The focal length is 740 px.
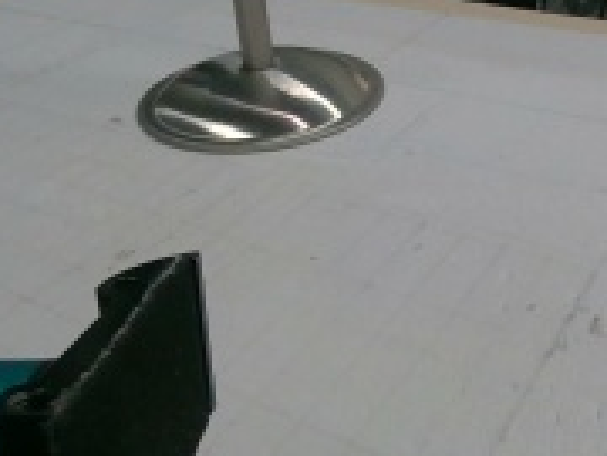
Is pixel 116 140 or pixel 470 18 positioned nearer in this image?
pixel 116 140

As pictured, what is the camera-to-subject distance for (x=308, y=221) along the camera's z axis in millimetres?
339

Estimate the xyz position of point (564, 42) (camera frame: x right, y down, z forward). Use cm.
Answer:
(18.0, -12.8, 49.1)

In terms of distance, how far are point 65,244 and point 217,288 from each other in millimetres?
84

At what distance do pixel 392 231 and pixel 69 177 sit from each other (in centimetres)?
17.8

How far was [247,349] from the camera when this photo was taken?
272 millimetres

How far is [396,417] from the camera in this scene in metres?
0.236

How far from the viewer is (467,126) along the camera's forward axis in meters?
0.401

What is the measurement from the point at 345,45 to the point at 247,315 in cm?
28.8

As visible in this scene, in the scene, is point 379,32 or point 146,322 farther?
point 379,32

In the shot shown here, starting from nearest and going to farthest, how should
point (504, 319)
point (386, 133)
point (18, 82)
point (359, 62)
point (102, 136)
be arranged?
point (504, 319), point (386, 133), point (102, 136), point (359, 62), point (18, 82)

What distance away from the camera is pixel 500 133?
39.0 centimetres

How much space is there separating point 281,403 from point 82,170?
210 mm

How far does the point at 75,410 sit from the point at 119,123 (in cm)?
39.8

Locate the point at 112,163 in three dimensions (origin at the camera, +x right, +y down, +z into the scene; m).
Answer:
(-0.098, -0.033, 0.407)

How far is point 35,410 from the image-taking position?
6.5cm

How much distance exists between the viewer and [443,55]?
489 mm

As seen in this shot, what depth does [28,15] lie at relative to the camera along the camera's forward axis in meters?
0.651

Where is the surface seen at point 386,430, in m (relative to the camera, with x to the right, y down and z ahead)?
(0.027, 0.065, 0.231)

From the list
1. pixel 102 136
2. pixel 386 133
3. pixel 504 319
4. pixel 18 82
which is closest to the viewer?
pixel 504 319

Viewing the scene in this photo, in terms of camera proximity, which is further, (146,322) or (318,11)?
(318,11)

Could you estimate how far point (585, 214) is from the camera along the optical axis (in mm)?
317

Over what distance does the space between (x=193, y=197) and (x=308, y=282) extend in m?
0.094
